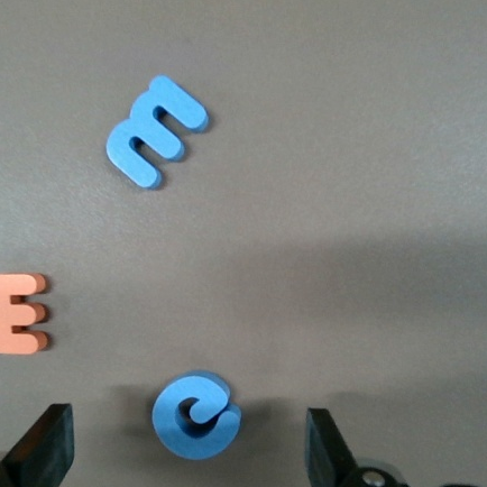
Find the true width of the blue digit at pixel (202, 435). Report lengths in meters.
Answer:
0.033 meters
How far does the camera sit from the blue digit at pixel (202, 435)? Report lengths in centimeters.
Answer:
16.4 centimeters
